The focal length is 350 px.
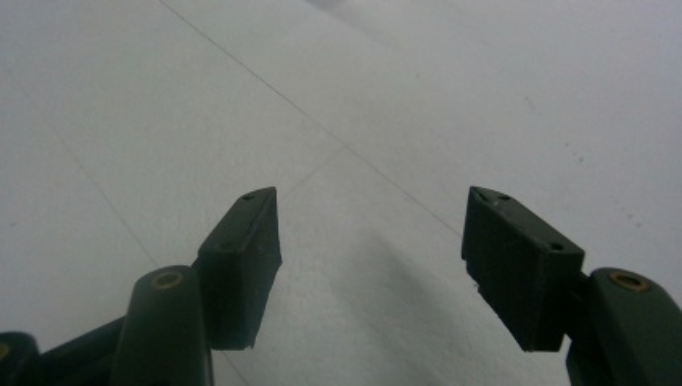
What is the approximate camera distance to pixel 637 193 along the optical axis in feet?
0.496

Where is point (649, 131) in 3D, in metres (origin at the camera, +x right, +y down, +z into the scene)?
(0.150, -0.030, 0.169)

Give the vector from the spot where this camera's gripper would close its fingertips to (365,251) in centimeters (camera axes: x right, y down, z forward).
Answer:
(0.1, 1.7, 2.6)

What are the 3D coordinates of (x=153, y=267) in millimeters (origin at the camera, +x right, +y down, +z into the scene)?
(-72, 29, 135)

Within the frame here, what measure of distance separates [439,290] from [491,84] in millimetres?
116

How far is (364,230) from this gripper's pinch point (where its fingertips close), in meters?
0.032

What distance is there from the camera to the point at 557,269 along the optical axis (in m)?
0.068

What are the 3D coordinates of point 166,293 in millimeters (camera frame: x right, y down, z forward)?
(-31, 18, 62)

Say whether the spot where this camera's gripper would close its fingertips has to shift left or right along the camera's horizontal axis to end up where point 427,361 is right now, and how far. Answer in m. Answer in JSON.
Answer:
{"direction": "right", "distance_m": 0.021}

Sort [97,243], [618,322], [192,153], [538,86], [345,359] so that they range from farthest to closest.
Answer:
[538,86], [192,153], [97,243], [345,359], [618,322]

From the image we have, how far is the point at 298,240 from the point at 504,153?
0.336ft

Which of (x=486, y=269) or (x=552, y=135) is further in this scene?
(x=552, y=135)

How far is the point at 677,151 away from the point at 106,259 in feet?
0.836

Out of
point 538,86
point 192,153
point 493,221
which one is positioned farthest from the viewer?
point 538,86

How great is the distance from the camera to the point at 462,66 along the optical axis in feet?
0.627

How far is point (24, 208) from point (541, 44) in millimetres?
272

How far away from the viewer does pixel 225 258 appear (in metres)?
0.068

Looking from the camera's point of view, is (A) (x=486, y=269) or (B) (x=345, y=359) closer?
(A) (x=486, y=269)

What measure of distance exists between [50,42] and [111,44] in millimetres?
35

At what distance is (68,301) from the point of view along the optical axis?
12.8 centimetres

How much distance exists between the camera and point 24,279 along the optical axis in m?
0.132

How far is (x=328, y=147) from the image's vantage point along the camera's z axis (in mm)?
164

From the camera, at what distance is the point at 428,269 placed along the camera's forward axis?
0.442ft

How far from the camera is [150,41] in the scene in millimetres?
201

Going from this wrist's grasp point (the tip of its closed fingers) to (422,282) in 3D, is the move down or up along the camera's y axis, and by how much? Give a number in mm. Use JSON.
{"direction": "down", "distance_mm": 27}

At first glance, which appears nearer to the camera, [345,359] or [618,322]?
[618,322]

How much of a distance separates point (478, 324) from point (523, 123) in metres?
0.102
